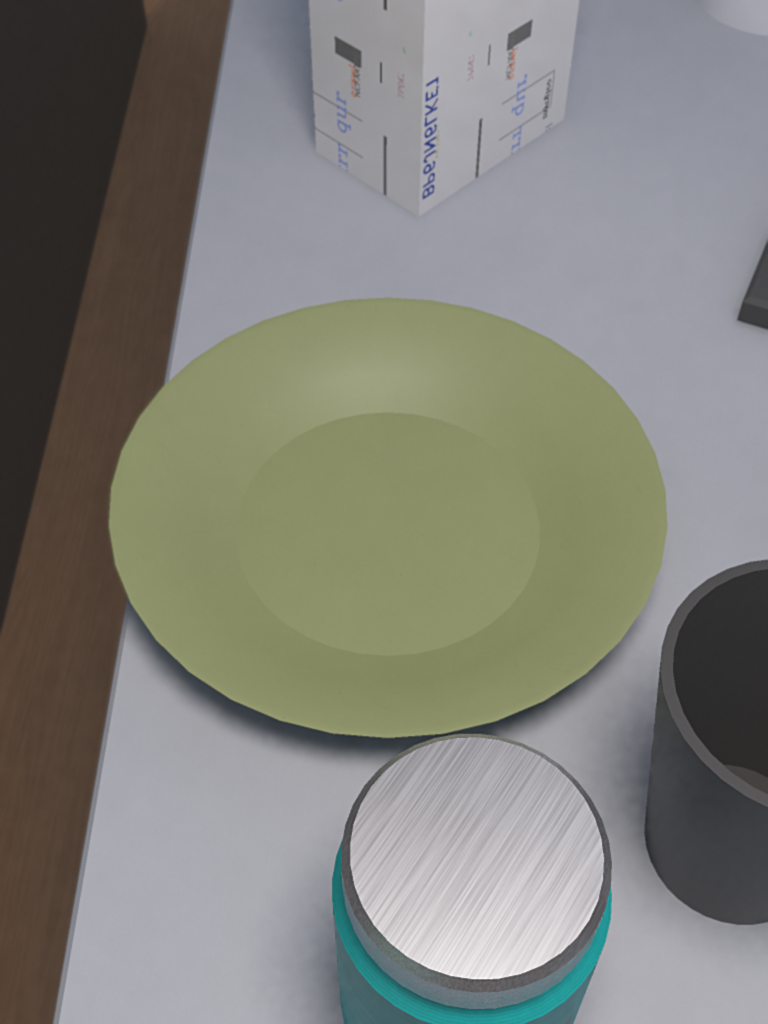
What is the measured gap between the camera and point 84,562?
1439 mm

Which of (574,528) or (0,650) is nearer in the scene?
(574,528)

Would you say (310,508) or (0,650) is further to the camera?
(0,650)

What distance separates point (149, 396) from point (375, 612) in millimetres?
1212

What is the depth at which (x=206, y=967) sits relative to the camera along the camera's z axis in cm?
36.1

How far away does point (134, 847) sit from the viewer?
1.257 feet

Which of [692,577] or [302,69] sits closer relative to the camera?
[692,577]

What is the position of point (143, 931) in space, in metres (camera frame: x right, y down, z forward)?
(-0.069, 0.120, 0.368)

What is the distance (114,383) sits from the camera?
160.7cm

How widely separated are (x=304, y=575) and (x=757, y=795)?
0.19m

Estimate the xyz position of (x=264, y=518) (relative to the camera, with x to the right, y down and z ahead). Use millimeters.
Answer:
(-42, 2, 453)

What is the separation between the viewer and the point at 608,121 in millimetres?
601

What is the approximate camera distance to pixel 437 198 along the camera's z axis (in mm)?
561

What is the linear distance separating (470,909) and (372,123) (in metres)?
0.37

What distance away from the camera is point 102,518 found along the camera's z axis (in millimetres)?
1477

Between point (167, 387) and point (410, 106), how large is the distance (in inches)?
6.23

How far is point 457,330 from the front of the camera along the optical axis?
487 millimetres
